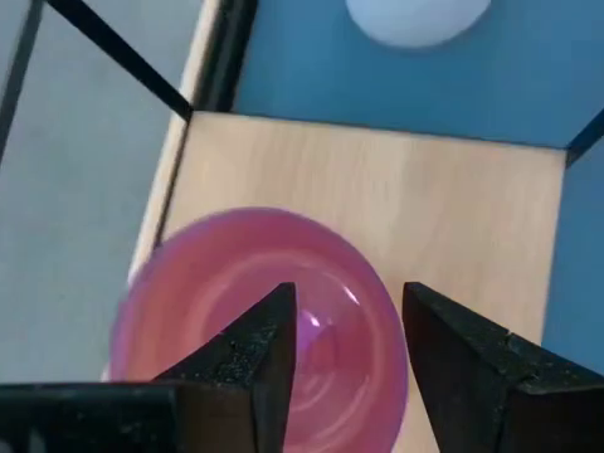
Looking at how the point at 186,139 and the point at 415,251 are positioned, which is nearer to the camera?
the point at 415,251

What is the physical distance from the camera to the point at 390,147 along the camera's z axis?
0.711 ft

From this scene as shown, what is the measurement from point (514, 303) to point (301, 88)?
0.200 m

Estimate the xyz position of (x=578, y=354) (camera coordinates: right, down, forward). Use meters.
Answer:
(0.149, 0.069, 0.213)

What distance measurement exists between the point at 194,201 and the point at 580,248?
224 millimetres

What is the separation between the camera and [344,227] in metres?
0.214

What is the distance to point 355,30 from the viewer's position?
0.292 meters

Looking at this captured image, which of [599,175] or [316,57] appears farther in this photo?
[316,57]

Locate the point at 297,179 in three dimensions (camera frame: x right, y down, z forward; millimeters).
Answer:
(-2, -26, 228)

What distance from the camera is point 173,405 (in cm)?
3.5

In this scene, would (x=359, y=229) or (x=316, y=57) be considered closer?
(x=359, y=229)

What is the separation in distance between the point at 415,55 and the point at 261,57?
0.114 m

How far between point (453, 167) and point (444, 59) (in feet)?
0.350

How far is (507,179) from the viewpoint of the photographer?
7.77 inches

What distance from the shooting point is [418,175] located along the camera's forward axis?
210 mm

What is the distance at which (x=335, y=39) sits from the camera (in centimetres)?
29.6

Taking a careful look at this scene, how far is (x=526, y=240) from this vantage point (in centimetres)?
19.0

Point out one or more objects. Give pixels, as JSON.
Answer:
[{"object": "purple bowl", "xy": [204, 292]}]
